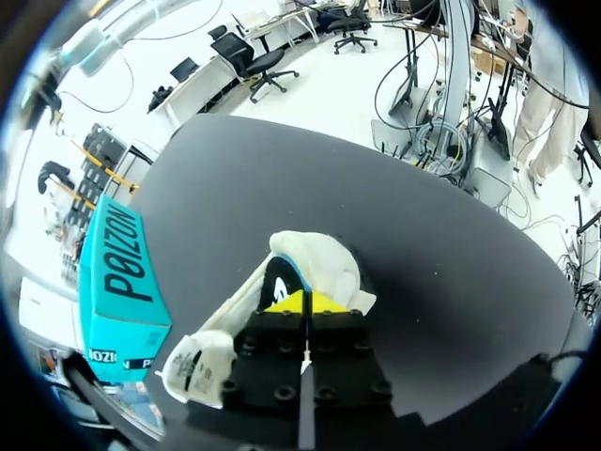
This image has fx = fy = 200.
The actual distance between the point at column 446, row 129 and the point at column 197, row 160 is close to 1.01 meters.
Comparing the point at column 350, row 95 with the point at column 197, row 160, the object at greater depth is the point at column 350, row 95.
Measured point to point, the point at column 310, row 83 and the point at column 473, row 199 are 2.16 meters apart.
